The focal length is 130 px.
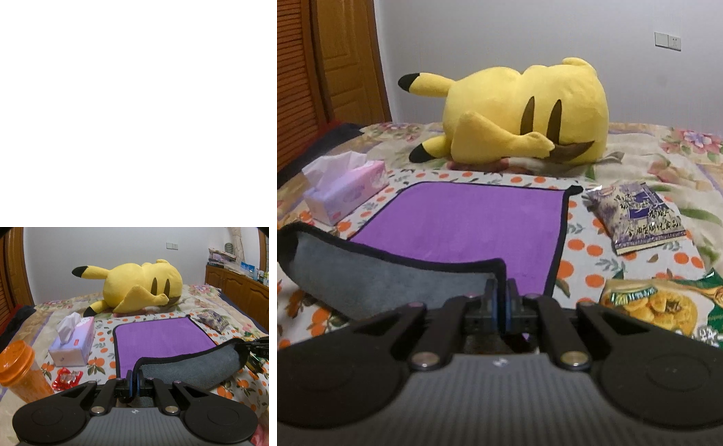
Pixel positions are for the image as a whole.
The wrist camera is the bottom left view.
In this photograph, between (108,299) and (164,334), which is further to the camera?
(108,299)

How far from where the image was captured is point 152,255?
1.28m

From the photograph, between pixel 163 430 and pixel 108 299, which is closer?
pixel 163 430

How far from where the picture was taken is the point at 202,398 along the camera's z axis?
0.07 m

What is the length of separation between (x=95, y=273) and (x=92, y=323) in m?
0.26

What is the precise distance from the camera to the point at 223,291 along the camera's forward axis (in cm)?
124.4

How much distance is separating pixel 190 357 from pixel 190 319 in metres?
0.29

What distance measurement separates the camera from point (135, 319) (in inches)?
17.86

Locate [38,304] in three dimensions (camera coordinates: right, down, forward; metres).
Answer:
(-1.372, -0.556, 1.315)

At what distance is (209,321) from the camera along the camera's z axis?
40.2 centimetres

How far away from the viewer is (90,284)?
137.2 cm

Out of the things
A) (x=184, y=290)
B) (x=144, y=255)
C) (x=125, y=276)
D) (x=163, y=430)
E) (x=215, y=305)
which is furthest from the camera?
(x=144, y=255)

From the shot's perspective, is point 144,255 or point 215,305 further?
point 144,255

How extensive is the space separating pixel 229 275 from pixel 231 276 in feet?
0.13

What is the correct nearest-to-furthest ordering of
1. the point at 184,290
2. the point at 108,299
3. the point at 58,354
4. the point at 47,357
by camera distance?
the point at 58,354 < the point at 47,357 < the point at 108,299 < the point at 184,290

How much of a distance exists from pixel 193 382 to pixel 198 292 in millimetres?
852

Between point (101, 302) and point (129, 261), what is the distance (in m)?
1.09

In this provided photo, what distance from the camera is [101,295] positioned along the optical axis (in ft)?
2.53

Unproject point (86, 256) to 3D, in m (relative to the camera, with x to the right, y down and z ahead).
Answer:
(-0.582, -1.030, 1.141)

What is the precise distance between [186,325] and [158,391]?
37.9 centimetres

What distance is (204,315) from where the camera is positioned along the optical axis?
0.42m

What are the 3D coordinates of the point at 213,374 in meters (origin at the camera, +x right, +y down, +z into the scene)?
(0.138, 0.056, 0.187)

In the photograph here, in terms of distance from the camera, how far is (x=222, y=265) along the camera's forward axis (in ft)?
3.68
